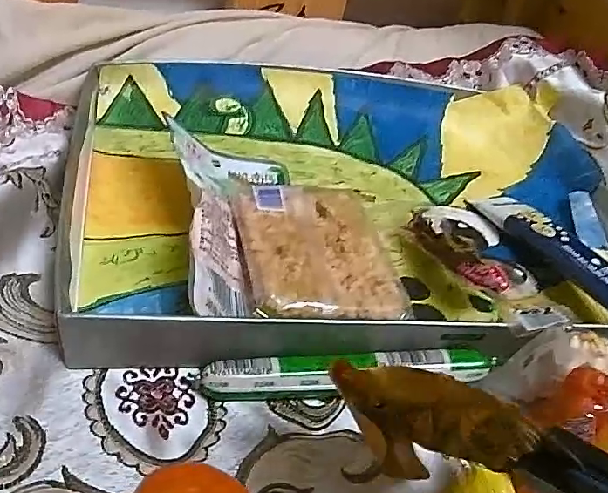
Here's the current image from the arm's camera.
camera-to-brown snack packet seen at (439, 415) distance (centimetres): 17.0
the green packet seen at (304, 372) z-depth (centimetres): 28.1
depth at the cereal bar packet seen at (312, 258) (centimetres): 32.6
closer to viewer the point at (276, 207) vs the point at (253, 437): point at (253, 437)
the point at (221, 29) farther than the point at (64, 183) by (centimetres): 18.0
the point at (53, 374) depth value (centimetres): 26.2
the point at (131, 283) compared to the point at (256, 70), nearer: point at (131, 283)
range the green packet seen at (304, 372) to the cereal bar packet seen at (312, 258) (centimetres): 6.7
